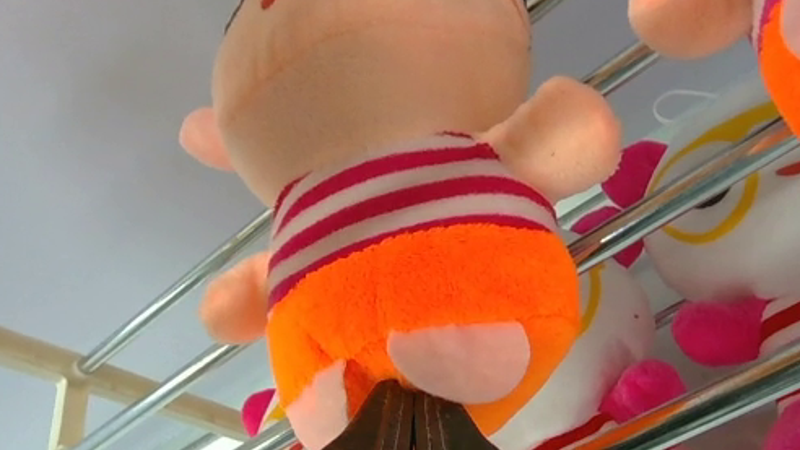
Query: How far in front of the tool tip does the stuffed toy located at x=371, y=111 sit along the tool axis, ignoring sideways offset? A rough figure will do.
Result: Around 6 cm
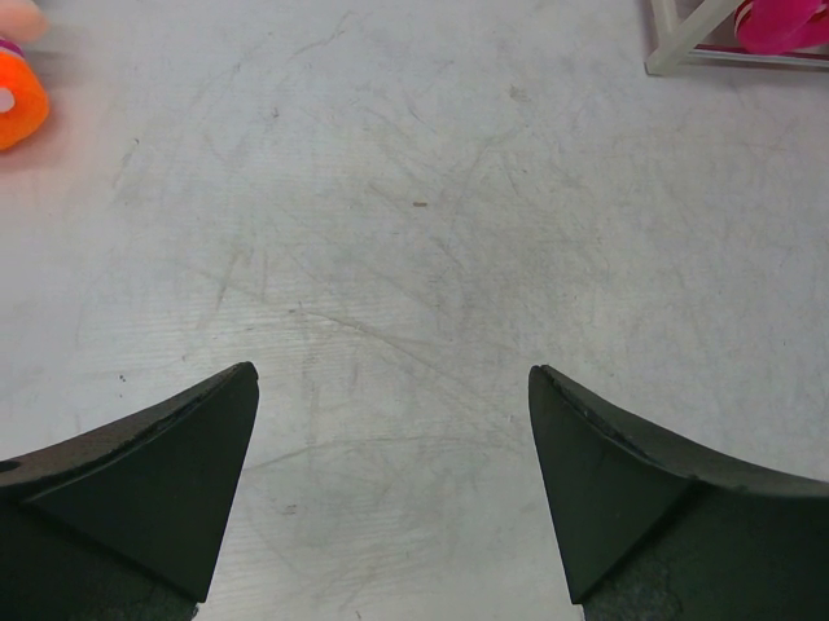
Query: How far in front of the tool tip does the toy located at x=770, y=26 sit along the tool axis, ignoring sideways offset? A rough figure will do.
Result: Around 34 cm
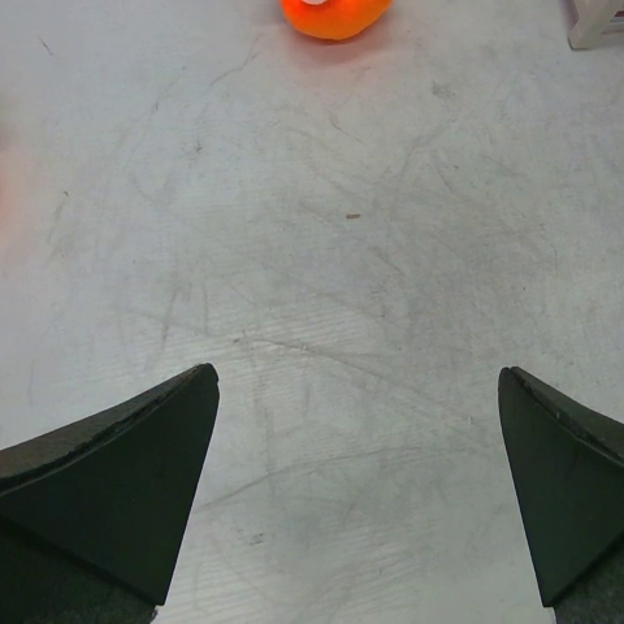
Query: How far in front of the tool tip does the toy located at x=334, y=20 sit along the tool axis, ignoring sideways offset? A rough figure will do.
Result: Around 31 cm
